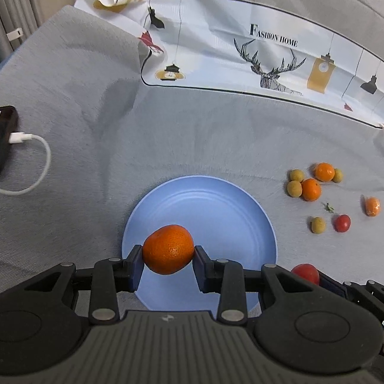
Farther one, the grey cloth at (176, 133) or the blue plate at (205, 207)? the grey cloth
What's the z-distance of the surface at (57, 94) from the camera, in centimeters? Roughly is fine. 20 centimeters
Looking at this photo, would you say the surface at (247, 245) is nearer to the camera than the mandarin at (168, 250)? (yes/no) no
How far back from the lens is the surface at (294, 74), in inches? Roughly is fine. 18 inches
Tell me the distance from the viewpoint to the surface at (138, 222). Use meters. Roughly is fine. 0.26 meters
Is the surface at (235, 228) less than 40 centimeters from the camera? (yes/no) yes
